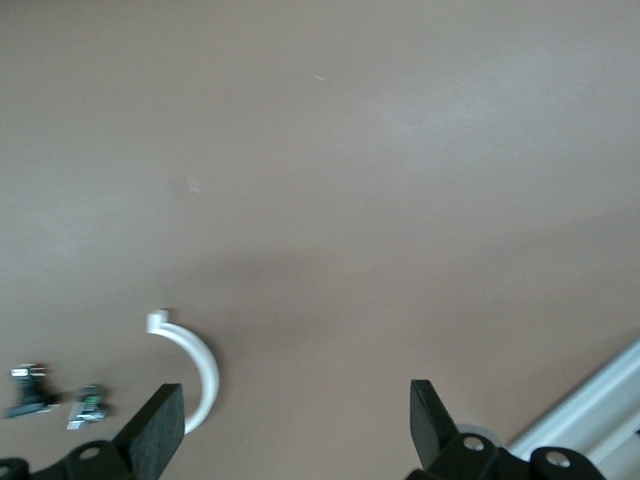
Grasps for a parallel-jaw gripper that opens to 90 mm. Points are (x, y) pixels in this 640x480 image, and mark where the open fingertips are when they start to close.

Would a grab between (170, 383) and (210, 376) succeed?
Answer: No

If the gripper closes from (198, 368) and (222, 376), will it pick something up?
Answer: Yes

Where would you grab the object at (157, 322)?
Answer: [[194, 364], [220, 357]]

